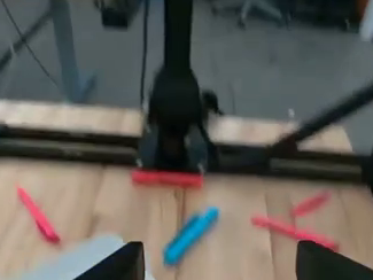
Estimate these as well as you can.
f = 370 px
Query: Where does the loose blue marker @ (189, 236) sit laterally compared with the fingertips?
Result: left: 1.2 cm
Query: What is the projected distance from the fingertips to the loose blue marker @ (189, 236) along the approach direction?
Result: approx. 39.8 cm
